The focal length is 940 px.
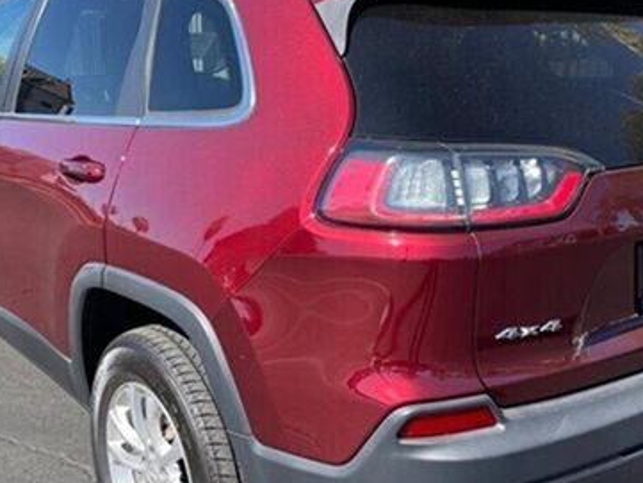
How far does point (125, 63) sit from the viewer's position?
2.93m

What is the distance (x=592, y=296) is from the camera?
2.18m

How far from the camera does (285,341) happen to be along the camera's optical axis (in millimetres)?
2149

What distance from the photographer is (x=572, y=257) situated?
210cm

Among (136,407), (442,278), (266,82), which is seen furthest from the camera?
(136,407)

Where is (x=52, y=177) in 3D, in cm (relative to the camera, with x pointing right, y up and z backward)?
(-86, 21, -306)

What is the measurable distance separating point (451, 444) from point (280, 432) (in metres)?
0.42

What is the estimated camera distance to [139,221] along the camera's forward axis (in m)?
2.57

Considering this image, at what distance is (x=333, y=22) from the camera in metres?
2.25

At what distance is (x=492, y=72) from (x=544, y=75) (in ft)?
0.51

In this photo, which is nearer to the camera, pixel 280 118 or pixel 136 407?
pixel 280 118

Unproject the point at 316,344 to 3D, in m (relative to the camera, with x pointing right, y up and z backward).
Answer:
(-0.01, -0.23, -2.10)

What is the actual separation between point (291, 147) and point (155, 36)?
2.88 feet

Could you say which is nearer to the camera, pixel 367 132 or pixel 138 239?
pixel 367 132

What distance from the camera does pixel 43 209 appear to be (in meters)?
3.12

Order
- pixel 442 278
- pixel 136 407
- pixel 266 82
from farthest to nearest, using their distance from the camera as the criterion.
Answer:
pixel 136 407, pixel 266 82, pixel 442 278

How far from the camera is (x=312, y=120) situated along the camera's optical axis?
2.17m

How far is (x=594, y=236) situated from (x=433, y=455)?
0.62 meters

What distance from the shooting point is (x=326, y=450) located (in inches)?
82.8

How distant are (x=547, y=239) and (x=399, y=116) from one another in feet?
1.40

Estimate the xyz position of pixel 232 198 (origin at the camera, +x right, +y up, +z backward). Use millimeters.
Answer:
(-214, 103, -2274)

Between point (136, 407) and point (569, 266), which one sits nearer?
point (569, 266)

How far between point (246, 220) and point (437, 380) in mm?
592
